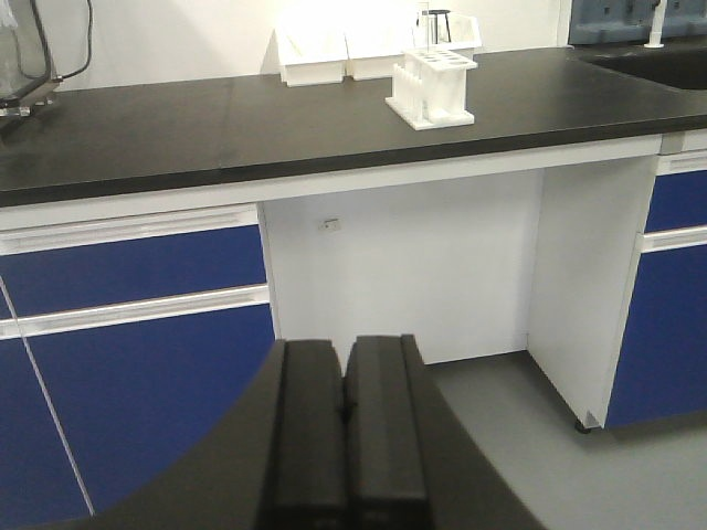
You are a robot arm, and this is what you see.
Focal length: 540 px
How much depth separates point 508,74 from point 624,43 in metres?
0.22 m
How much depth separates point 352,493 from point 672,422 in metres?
1.21 m
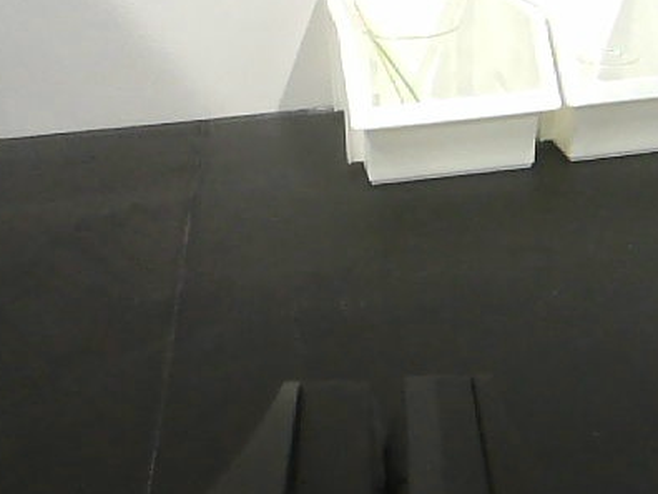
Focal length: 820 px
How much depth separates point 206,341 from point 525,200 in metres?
0.12 m
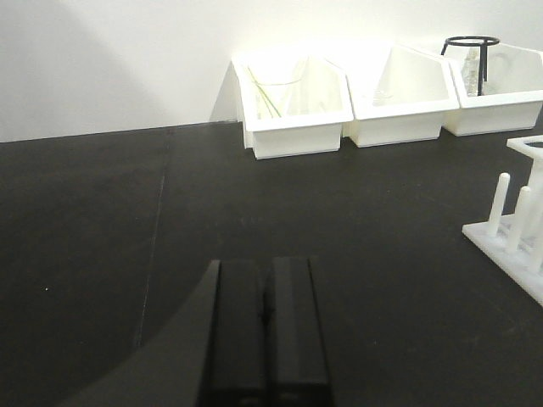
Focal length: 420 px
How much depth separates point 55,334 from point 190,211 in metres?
0.17 m
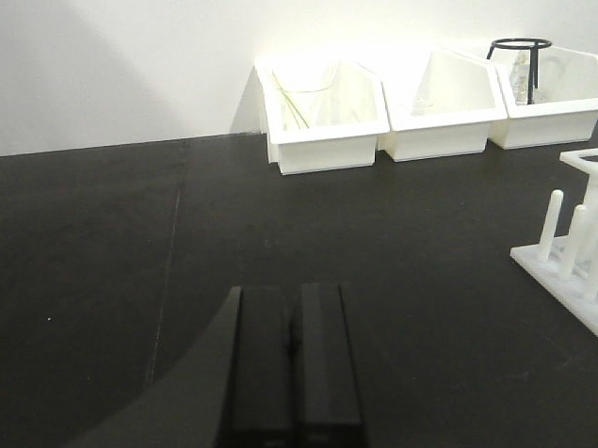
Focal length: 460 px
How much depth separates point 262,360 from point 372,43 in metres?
0.68 m
